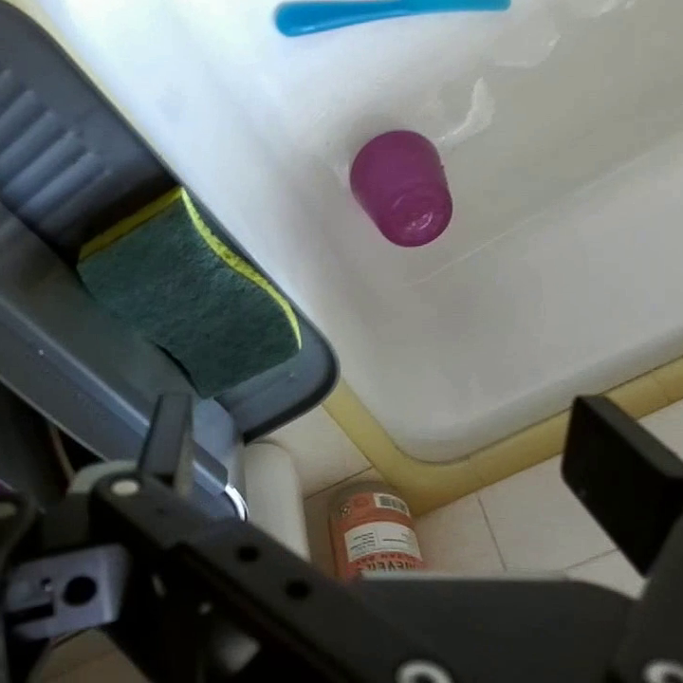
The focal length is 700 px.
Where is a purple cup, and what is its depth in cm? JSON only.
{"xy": [397, 178], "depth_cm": 52.7}
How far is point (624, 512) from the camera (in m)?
0.14
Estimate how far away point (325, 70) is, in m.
0.54
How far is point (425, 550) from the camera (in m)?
0.56
